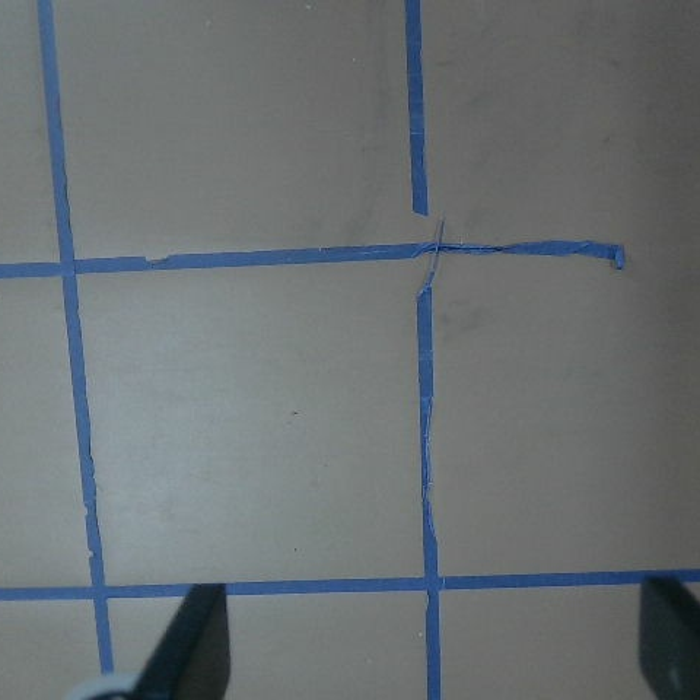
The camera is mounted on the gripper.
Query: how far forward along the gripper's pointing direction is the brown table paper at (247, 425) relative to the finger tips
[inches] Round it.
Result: Close to 13 in.
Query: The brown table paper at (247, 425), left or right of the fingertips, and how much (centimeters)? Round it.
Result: From here, 11 cm to the left.
